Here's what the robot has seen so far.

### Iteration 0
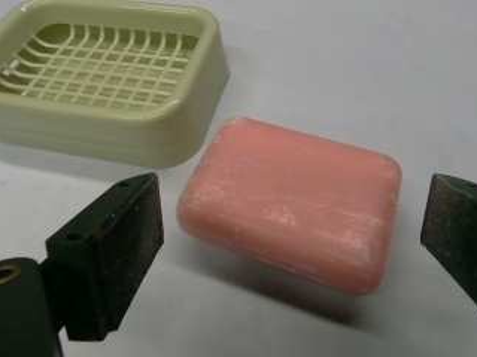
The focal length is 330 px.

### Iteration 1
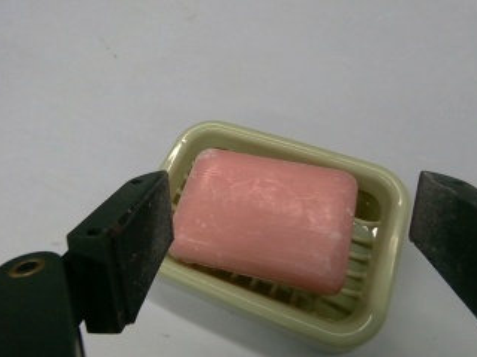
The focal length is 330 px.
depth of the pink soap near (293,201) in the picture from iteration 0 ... 11 centimeters
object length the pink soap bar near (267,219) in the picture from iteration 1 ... 7 centimeters
